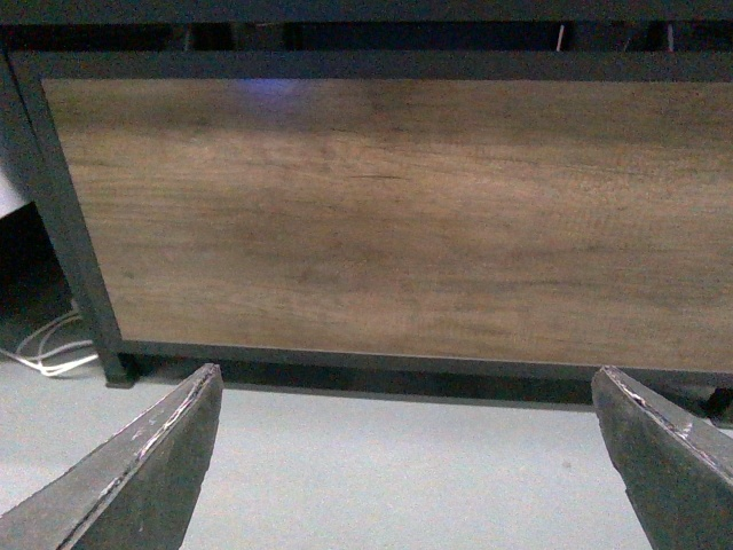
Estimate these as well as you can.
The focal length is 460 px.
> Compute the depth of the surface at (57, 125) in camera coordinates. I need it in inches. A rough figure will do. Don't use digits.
Twenty-one inches.
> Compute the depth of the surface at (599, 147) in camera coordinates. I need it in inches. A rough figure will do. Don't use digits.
Nineteen inches.
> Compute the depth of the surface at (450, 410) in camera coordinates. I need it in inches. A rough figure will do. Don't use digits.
Twenty-eight inches.
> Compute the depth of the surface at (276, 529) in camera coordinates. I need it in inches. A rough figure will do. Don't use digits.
Twenty-three inches.
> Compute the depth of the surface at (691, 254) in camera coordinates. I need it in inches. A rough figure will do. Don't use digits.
Twenty-one inches.
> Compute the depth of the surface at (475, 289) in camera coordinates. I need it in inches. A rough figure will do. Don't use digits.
Twenty-four inches.
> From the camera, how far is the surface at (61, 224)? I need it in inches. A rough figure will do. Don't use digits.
Twenty-three inches.
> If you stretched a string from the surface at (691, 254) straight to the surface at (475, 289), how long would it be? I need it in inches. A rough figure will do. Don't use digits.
Ten inches.
